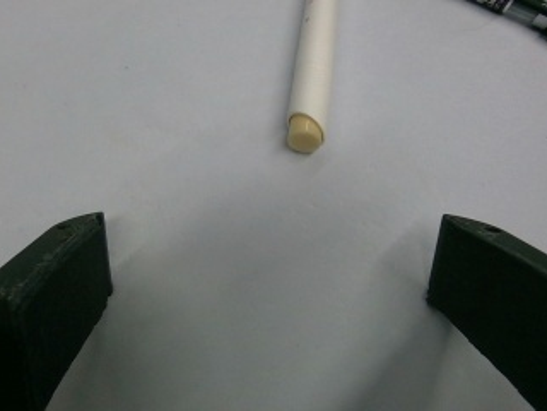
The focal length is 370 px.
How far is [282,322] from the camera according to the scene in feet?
0.330

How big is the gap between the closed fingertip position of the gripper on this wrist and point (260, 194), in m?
0.012

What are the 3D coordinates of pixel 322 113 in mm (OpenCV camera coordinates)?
(15, -29, 121)

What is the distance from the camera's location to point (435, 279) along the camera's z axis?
0.099 meters

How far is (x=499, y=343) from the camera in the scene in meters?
0.076

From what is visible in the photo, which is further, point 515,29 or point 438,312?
point 515,29

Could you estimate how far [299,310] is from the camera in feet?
0.336

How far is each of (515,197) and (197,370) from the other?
11.0 cm

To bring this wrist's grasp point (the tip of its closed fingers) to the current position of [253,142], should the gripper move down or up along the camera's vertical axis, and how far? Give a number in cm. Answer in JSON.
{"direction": "up", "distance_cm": 2.8}

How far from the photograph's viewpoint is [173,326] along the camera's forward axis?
0.319ft

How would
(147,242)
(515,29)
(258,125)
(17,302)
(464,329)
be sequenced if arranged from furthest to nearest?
1. (515,29)
2. (258,125)
3. (147,242)
4. (464,329)
5. (17,302)

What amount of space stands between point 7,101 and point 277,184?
0.099 metres

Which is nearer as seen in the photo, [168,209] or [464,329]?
[464,329]

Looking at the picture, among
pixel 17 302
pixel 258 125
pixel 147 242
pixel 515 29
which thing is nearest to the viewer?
pixel 17 302

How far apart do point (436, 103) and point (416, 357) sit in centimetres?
8.7

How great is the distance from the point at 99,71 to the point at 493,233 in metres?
0.132

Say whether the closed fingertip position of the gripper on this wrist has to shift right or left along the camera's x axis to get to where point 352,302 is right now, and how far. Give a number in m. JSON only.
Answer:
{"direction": "right", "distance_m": 0.023}

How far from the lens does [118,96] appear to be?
0.127 m

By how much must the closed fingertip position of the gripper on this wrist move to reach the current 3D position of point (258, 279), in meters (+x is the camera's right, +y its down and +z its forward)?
(-0.003, 0.013, -0.009)

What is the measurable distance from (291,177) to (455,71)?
0.080 meters

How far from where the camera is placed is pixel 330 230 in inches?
4.46

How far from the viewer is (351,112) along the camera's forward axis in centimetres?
13.3

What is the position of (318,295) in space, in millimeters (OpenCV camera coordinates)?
(12, 25, 105)

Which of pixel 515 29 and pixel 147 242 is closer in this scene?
pixel 147 242

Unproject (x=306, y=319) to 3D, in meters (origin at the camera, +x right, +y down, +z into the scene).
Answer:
(0.009, 0.031, 0.102)

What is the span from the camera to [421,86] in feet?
0.464
